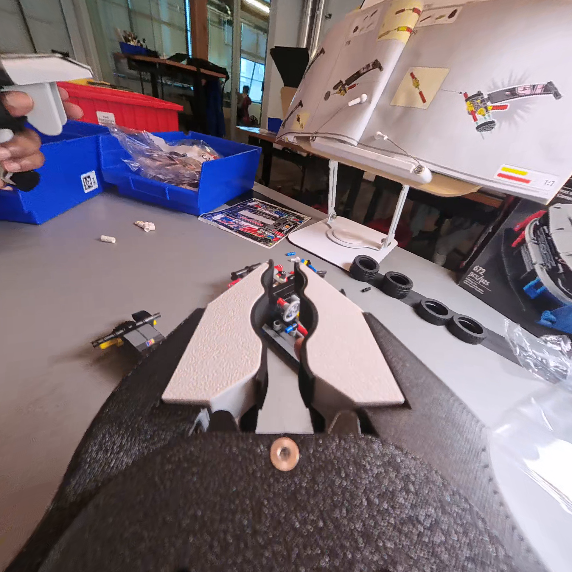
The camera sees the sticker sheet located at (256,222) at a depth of 19.4 in.
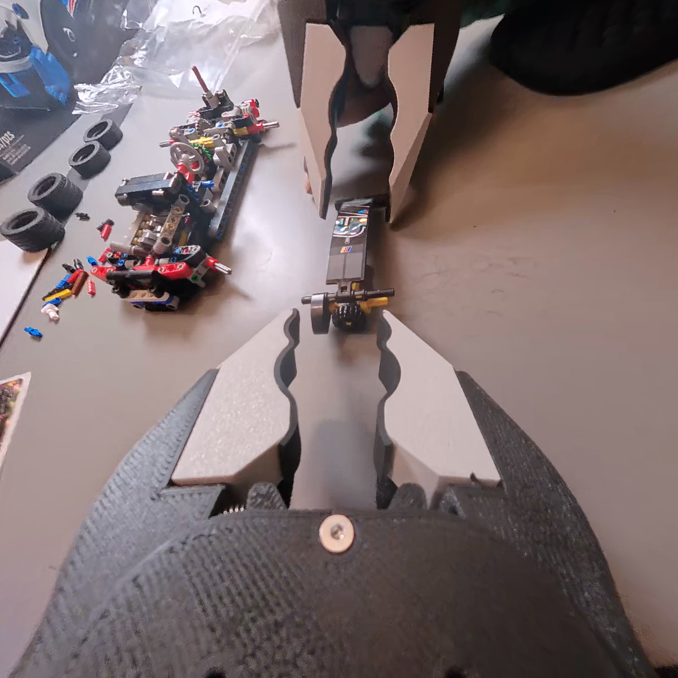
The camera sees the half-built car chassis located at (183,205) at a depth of 8.5 in.
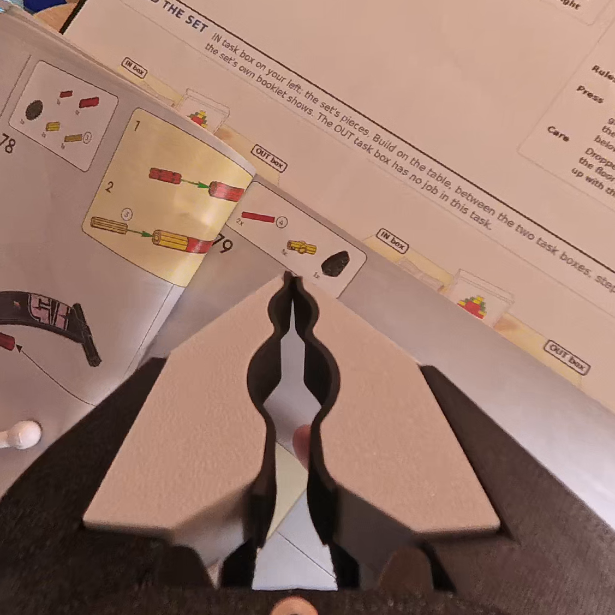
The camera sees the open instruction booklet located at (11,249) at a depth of 6.8 in.
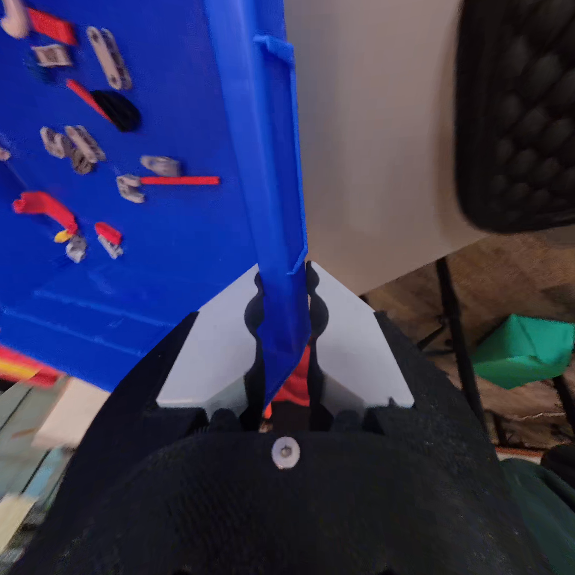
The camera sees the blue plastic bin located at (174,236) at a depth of 8.4 in.
